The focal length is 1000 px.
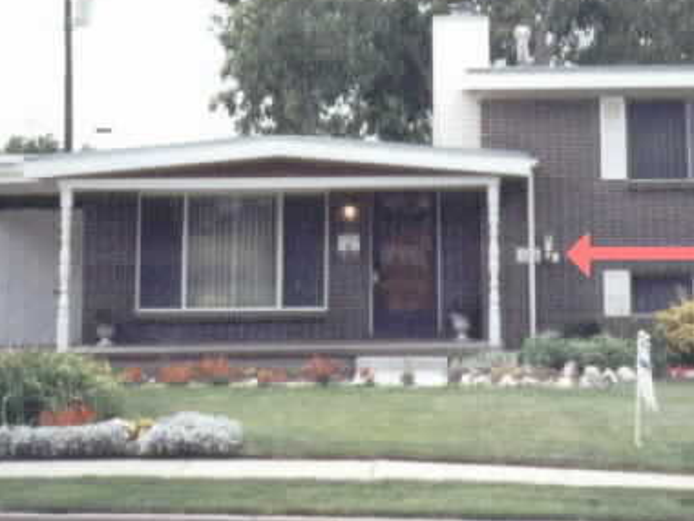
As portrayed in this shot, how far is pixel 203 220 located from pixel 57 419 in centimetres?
664

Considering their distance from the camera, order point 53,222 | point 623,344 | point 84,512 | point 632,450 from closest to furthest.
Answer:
point 84,512 < point 632,450 < point 623,344 < point 53,222

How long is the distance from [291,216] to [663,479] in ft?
29.7

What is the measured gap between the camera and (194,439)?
31.2ft

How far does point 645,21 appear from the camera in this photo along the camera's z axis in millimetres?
26368

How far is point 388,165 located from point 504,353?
130 inches

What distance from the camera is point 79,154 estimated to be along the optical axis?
14929 mm

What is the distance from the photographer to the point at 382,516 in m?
7.36

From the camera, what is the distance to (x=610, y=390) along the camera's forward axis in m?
13.0

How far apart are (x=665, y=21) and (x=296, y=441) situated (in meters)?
20.4

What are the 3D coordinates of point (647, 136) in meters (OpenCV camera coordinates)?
(4.93, -2.04, 16.24)

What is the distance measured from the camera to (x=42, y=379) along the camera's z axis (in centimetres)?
1068

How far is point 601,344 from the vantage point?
46.7 ft

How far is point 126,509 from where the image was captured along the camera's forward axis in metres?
7.59

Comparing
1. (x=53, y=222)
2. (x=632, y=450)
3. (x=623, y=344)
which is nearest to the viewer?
(x=632, y=450)

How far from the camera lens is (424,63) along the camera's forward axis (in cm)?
2803

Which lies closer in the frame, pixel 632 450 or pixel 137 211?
pixel 632 450

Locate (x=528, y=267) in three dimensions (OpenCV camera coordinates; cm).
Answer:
(294, 12, 1606)

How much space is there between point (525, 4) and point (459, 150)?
12349 mm

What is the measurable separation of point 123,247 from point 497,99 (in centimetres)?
658

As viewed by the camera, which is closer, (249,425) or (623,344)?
(249,425)

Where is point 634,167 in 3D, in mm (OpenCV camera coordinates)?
(4724, -1530, 16246)

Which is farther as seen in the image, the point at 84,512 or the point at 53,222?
the point at 53,222
